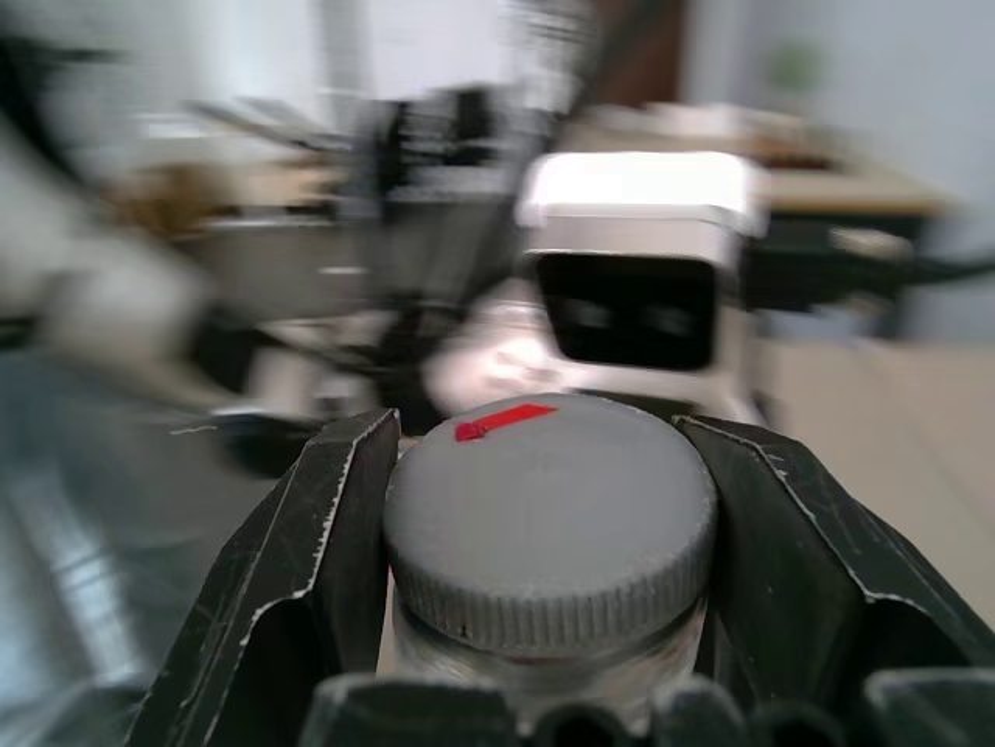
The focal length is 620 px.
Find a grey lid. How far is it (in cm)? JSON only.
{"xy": [543, 520], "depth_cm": 7.8}
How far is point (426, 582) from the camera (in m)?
0.073
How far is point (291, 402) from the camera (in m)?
0.301
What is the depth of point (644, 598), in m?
0.071
